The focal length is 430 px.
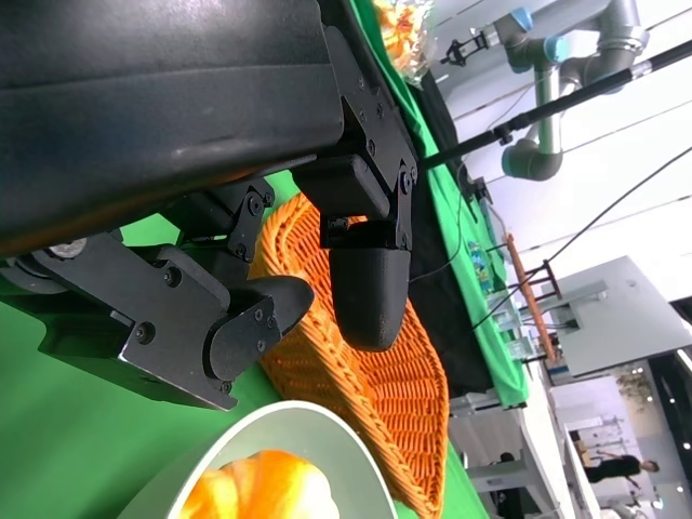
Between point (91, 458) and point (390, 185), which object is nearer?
point (390, 185)

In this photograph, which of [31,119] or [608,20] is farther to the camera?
[608,20]

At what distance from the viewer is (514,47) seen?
3.818 ft

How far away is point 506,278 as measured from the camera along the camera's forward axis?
150.4 cm

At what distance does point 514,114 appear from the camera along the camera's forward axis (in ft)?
5.178

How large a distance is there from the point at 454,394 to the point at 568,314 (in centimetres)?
56.2

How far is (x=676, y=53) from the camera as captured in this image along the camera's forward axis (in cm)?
69.2

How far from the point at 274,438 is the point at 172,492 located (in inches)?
4.03

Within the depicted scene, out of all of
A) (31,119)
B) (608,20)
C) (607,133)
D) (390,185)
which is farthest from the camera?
(607,133)

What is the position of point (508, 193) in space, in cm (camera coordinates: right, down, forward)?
(64.2, -27.9, 174.7)

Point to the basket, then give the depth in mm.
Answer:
(380, 377), 494 mm

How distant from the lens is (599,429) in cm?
540.8

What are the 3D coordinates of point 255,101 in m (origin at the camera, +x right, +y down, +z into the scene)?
(-0.016, -0.026, 0.070)

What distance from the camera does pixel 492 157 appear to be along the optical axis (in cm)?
166.9

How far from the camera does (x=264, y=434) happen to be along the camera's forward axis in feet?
0.836

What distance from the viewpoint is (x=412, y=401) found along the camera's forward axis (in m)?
0.483

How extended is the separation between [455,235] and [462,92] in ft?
2.822

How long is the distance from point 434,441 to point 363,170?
378 millimetres
